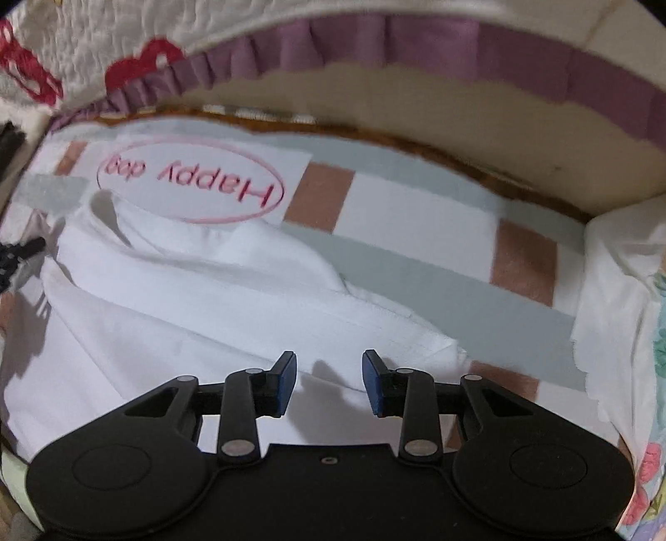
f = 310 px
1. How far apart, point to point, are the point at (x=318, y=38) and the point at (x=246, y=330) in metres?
Roughly 0.22 meters.
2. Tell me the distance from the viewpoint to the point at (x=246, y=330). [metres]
Roughly 0.21 meters.
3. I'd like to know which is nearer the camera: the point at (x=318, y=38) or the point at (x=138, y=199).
The point at (x=318, y=38).
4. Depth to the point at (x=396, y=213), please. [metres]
Roughly 0.25 meters.
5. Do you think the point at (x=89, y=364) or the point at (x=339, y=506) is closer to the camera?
The point at (x=339, y=506).
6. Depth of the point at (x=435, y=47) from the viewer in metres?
Roughly 0.14 meters.
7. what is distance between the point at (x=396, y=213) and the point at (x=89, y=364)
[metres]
Roughly 0.32 meters.
